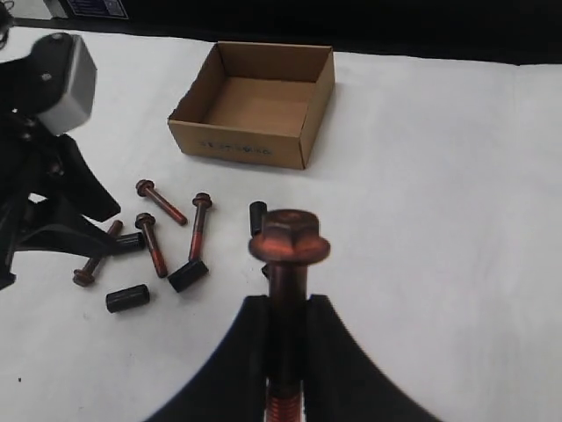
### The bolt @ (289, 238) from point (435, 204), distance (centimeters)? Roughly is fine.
35

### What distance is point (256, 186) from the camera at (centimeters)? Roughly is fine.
46

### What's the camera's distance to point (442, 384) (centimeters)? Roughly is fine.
32

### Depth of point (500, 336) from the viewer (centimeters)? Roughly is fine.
33

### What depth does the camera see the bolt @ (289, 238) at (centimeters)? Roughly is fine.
10

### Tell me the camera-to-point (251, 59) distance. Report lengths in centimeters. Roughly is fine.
55

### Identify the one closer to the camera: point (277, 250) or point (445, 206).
point (277, 250)

